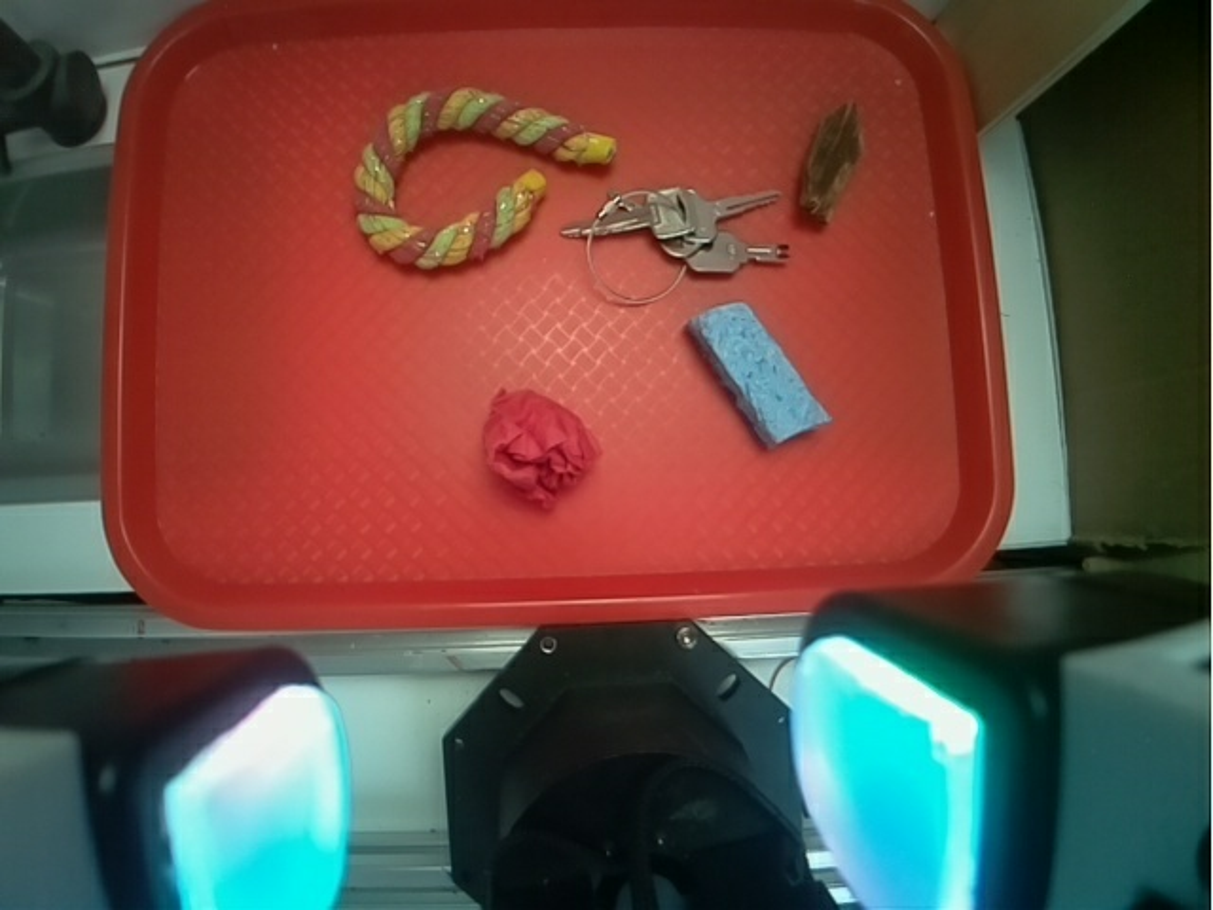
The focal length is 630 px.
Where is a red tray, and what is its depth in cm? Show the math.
Position in the image: (169, 552)
Opposite edges: (107, 314), (995, 314)
Size in pixels = 995 - 107 = 888 px
Actual size: about 41.4 cm
Distance from the camera = focal length * actual size / size in pixels = 630 * 41.4 / 888 = 29.4 cm
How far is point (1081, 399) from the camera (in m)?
0.29
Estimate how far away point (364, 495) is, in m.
0.28
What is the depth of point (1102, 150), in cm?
26.3
